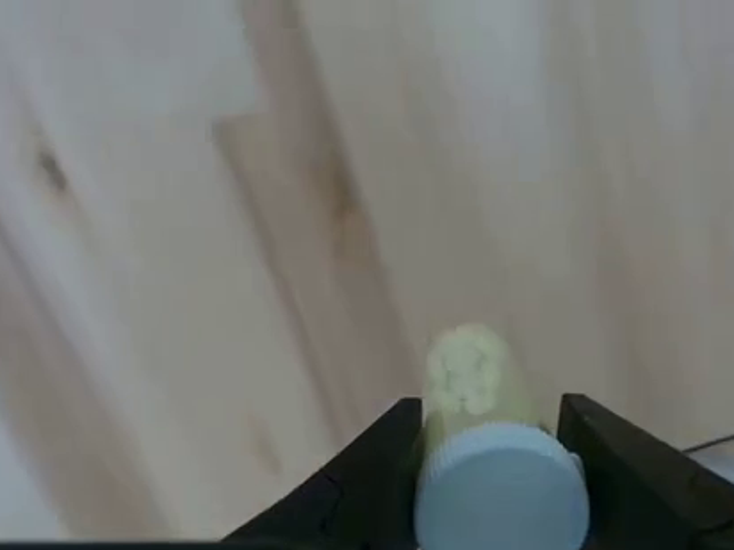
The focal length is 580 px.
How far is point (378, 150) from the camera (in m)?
0.147
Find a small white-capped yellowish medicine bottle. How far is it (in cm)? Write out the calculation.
Position in the image: (503, 495)
Endpoints: (426, 456), (572, 456)
Size in the image = 572 - 426 = 146 px
True size ≈ 2.1 cm
Depth = focal length · true size / size in the image = 580 · 2.1 / 146 = 8.3 cm
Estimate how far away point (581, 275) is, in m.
0.163
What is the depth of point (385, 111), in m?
0.144
